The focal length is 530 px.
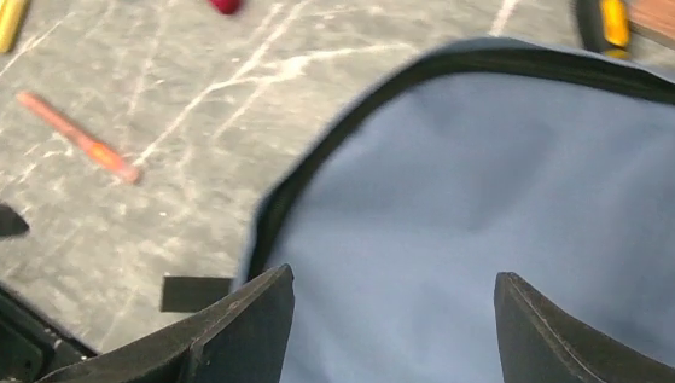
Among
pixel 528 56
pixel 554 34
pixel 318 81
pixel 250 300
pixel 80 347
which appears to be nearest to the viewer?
pixel 250 300

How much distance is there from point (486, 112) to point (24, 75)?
37.9 centimetres

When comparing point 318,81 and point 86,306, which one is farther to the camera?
point 86,306

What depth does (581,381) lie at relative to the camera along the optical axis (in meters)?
0.068

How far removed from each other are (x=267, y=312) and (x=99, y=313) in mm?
347

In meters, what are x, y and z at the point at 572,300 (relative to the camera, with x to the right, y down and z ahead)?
(0.113, 0.052, 0.238)

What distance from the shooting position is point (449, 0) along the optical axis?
35.3 centimetres

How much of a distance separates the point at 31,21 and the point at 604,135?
1.435ft

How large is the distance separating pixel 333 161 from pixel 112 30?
261 millimetres

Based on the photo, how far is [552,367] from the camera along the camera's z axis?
0.080m

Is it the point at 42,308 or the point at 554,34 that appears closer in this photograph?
the point at 554,34

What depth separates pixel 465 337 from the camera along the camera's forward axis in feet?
0.835

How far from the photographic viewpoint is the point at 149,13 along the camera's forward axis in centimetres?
42.2

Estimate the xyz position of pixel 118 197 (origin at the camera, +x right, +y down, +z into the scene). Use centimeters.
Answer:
(-16.3, 0.5, 42.3)

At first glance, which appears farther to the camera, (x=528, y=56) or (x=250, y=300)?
(x=528, y=56)

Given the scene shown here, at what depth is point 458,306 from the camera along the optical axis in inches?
10.18

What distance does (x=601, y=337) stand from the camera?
0.087m

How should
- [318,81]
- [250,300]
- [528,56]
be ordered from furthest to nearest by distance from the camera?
[318,81], [528,56], [250,300]

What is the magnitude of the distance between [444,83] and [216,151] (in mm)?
203

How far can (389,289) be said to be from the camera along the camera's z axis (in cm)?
27.1

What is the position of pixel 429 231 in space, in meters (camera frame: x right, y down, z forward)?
(0.048, 0.021, 0.267)

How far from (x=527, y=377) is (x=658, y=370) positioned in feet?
0.099

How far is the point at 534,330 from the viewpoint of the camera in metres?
0.093
